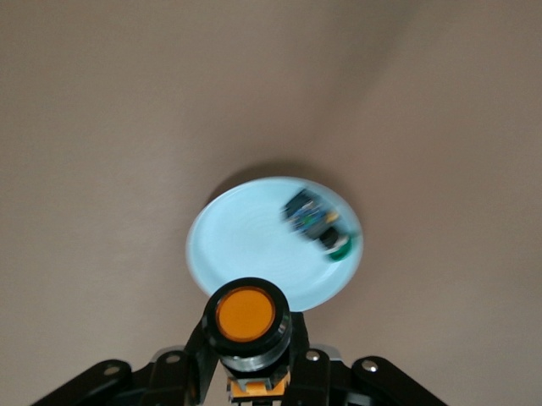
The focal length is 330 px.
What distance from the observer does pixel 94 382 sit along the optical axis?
0.10 meters

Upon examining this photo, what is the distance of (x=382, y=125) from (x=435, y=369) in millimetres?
413

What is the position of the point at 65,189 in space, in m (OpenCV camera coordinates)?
(-0.212, -0.017, 0.331)

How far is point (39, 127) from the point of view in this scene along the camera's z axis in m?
0.30

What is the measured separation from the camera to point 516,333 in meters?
0.48

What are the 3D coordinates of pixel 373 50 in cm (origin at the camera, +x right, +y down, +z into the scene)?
(8.5, -13.5, 28.1)

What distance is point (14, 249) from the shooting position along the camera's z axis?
36.4cm

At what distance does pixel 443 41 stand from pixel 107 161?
1.066ft

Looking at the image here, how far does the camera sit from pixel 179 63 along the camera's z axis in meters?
0.28

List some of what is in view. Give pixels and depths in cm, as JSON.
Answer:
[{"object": "blue plate", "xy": [245, 254], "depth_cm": 38.0}, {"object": "orange switch", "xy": [245, 315], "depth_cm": 12.9}]

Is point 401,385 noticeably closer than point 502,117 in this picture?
Yes

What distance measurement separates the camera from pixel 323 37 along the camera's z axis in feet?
0.90

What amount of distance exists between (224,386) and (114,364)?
0.45 meters

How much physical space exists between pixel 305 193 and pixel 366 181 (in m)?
0.07

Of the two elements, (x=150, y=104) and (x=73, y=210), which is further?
(x=73, y=210)

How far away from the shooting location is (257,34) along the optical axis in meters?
0.27

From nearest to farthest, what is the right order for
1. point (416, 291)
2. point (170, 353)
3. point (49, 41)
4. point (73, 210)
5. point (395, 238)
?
point (170, 353), point (49, 41), point (73, 210), point (395, 238), point (416, 291)

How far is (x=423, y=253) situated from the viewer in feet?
1.29
